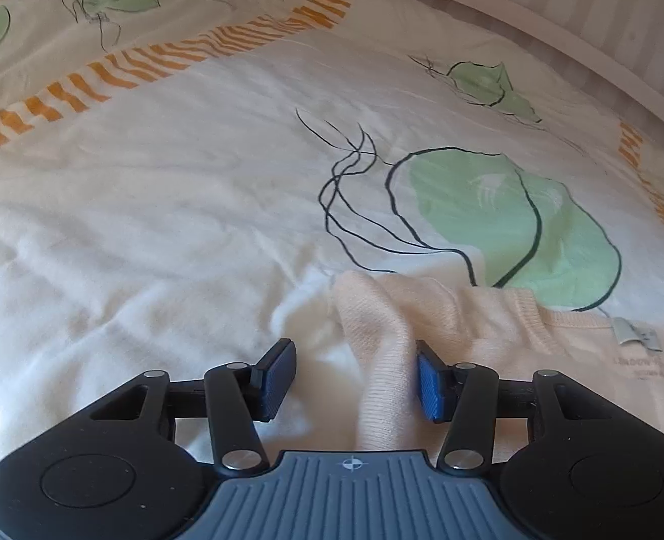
Query: The surface at (316, 351) or the surface at (444, 309), which one's closer?
Result: surface at (316, 351)
Query: The surface at (472, 461) or the surface at (505, 129), which one's closer?
Result: surface at (472, 461)
Query: The surface at (582, 85) or the surface at (152, 509), which one's closer?
Result: surface at (152, 509)
Query: Measure the surface at (316, 351) to the surface at (444, 309), straight line. Answer in centimetres.
Result: 6
Query: dist the surface at (152, 509) to the surface at (472, 461), in centimetres?
Result: 6
Query: Need depth of the surface at (353, 66) from the camera. Answer in centimetres.
Result: 50
Query: How far off is the surface at (582, 85) from the surface at (505, 129), in centimetres?
Result: 62
